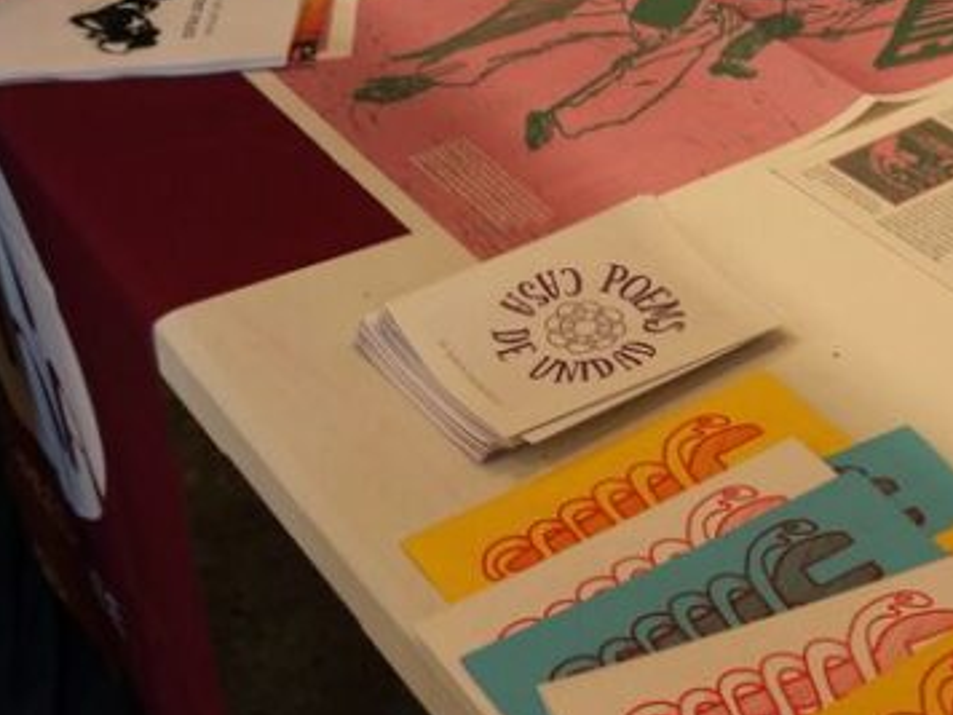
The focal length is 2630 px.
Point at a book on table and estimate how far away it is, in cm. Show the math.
Pixel: (558, 328)
Edge pixels: (381, 370), (729, 285)
Apparent size = √((729 - 381)² + (370 - 285)²) = 358 px
Actual size ≈ 19.4 cm
Depth = focal length × actual size / apparent size = 2630 × 19.4 / 358 = 142.5 cm
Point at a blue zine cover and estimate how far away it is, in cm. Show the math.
Pixel: (705, 595)
Edge pixels: (485, 692), (898, 510)
Apparent size = √((898 - 485)² + (692 - 510)²) = 451 px
Actual size ≈ 22.0 cm
Depth = focal length × actual size / apparent size = 2630 × 22.0 / 451 = 128.3 cm
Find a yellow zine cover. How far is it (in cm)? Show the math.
Pixel: (614, 486)
Edge pixels: (421, 566), (801, 400)
Apparent size = √((801 - 421)² + (566 - 400)²) = 415 px
Actual size ≈ 21.2 cm
Depth = focal length × actual size / apparent size = 2630 × 21.2 / 415 = 134.4 cm
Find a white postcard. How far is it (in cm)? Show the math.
Pixel: (617, 558)
Edge pixels: (435, 654), (815, 456)
Apparent size = √((815 - 435)² + (654 - 456)²) = 428 px
Actual size ≈ 21.2 cm
Depth = focal length × actual size / apparent size = 2630 × 21.2 / 428 = 130.3 cm
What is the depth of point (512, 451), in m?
1.365
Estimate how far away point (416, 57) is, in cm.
169.9
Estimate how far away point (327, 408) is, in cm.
139.2
